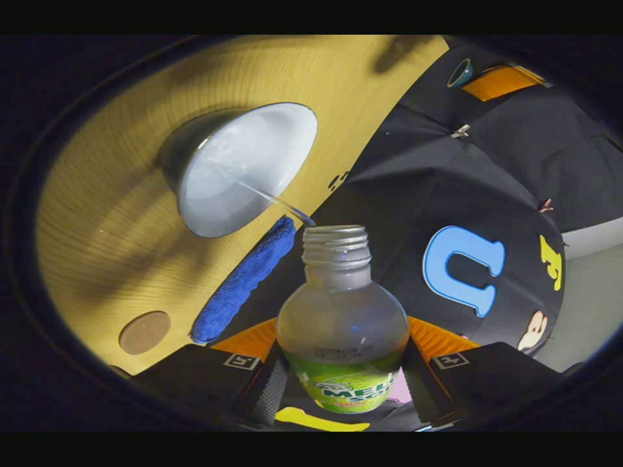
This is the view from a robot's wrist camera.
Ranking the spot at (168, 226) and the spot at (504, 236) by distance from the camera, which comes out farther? The spot at (504, 236).
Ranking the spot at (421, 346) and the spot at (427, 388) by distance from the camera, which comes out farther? The spot at (421, 346).
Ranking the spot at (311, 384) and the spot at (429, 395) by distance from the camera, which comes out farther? The spot at (311, 384).
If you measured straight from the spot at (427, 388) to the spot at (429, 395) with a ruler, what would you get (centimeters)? 0.4 cm.
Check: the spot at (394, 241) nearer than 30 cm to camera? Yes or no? No.
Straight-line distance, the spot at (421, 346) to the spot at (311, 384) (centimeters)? 6.5 cm.
